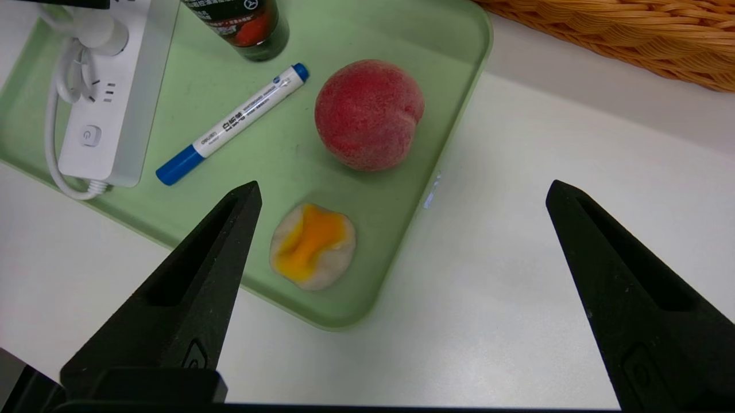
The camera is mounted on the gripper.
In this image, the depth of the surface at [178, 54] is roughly 323mm.
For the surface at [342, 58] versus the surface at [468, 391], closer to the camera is the surface at [468, 391].
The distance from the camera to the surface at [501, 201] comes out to 272mm.
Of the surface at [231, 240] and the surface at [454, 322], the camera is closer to the surface at [231, 240].
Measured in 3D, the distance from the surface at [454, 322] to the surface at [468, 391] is 48mm.
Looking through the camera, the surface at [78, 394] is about 56mm away.
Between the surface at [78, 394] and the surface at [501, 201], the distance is 259mm.
